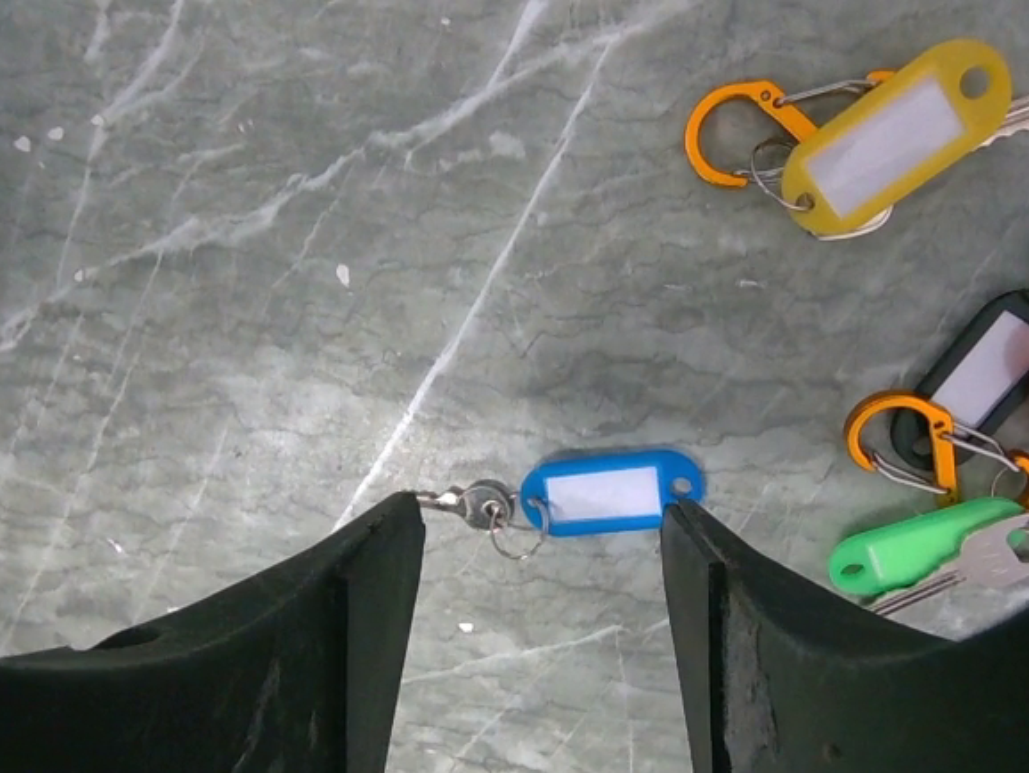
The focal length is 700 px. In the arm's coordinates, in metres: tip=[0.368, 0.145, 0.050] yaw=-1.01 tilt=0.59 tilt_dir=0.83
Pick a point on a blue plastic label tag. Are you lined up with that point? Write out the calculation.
Blue plastic label tag: at (593, 494)
Going straight down, the gripper lands at: (583, 439)
Offset right in the picture ≈ 0.003 m
Offset up in the picture ≈ -0.014 m
Picture right, in the arm's axes = (cos(yaw), sin(yaw)) = (cos(-1.01), sin(-1.01)) = (0.532, -0.847)
Picture up, in the arm's axes = (-sin(yaw), cos(yaw)) = (0.847, 0.532)
Move = offset right · picture right + offset up · picture up = 0.003 · (0.532, -0.847) + (-0.014) · (0.847, 0.532) = (-0.010, -0.010) m
Target = tip + move = (0.368, 0.145) + (-0.010, -0.010) = (0.358, 0.135) m
Length of the move = √((-0.010)² + (-0.010)²) = 0.014 m
Lined up (within 0.02 m)? 0.014 < 0.02, so yes
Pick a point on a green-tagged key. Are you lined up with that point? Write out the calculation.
Green-tagged key: at (873, 561)
Going straight down, the gripper lands at: (583, 439)
Offset right in the picture ≈ 0.076 m
Offset up in the picture ≈ -0.028 m
Picture right, in the arm's axes = (cos(yaw), sin(yaw)) = (cos(-1.01), sin(-1.01)) = (0.532, -0.847)
Picture up, in the arm's axes = (-sin(yaw), cos(yaw)) = (0.847, 0.532)
Move = offset right · picture right + offset up · picture up = 0.076 · (0.532, -0.847) + (-0.028) · (0.847, 0.532) = (0.017, -0.079) m
Target = tip + move = (0.368, 0.145) + (0.017, -0.079) = (0.385, 0.066) m
Length of the move = √(0.017² + (-0.079)²) = 0.081 m
Lined up (within 0.02 m)? 0.081 ≥ 0.02, so no
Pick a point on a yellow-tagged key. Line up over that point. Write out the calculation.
Yellow-tagged key: at (944, 102)
Going straight down, the gripper lands at: (583, 439)
Offset right in the picture ≈ 0.074 m
Offset up in the picture ≈ 0.081 m
Picture right, in the arm's axes = (cos(yaw), sin(yaw)) = (cos(-1.01), sin(-1.01)) = (0.532, -0.847)
Picture up, in the arm's axes = (-sin(yaw), cos(yaw)) = (0.847, 0.532)
Move = offset right · picture right + offset up · picture up = 0.074 · (0.532, -0.847) + 0.081 · (0.847, 0.532) = (0.108, -0.020) m
Target = tip + move = (0.368, 0.145) + (0.108, -0.020) = (0.476, 0.125) m
Length of the move = √(0.108² + (-0.020)²) = 0.110 m
Lined up before the move (within 0.02 m)? 0.110 ≥ 0.02, so no
